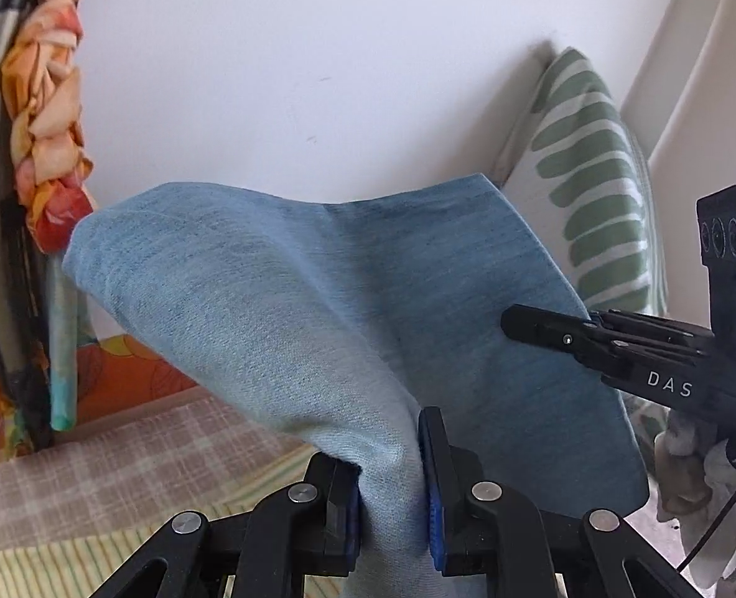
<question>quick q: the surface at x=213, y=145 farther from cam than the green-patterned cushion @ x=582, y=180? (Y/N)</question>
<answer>N</answer>
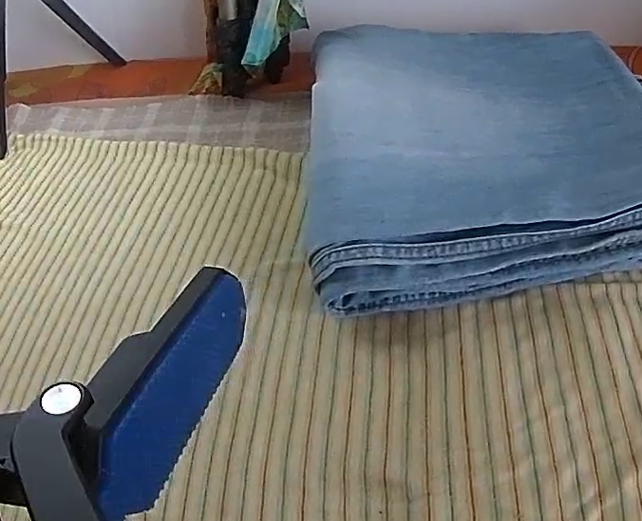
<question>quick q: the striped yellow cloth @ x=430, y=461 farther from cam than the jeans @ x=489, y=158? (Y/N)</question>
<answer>N</answer>
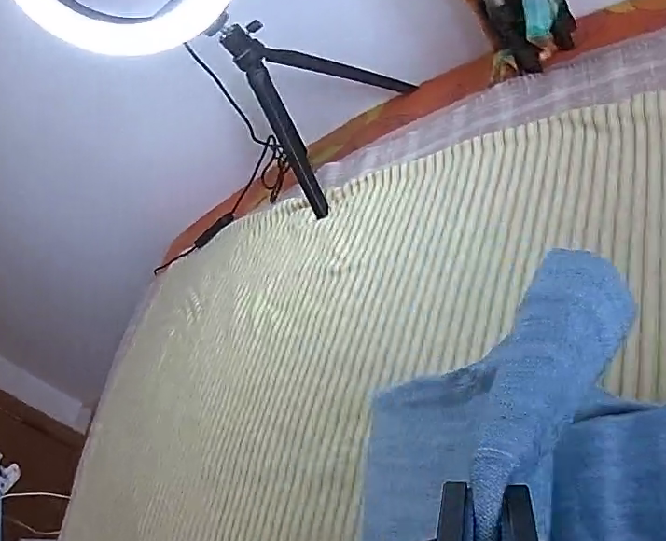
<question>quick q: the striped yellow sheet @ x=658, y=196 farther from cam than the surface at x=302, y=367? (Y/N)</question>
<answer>N</answer>
